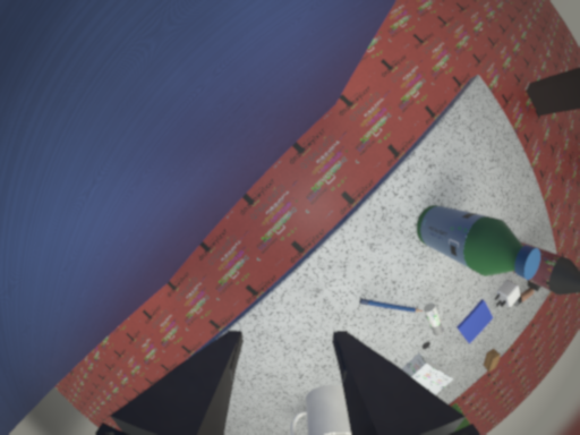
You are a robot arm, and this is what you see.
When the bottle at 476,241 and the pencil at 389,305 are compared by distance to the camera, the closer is the bottle.
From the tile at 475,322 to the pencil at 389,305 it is 232 millimeters.
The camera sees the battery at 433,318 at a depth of 321 millimeters.
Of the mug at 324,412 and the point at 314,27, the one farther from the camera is the mug at 324,412.
